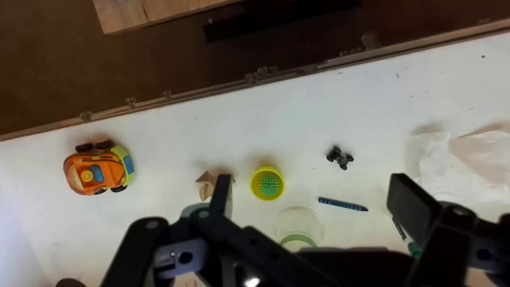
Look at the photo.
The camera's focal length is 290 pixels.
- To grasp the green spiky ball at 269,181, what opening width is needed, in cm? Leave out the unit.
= 3
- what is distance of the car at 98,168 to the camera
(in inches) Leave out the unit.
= 20
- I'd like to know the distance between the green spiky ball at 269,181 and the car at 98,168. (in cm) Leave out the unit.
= 29
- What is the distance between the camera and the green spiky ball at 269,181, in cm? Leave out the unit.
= 48
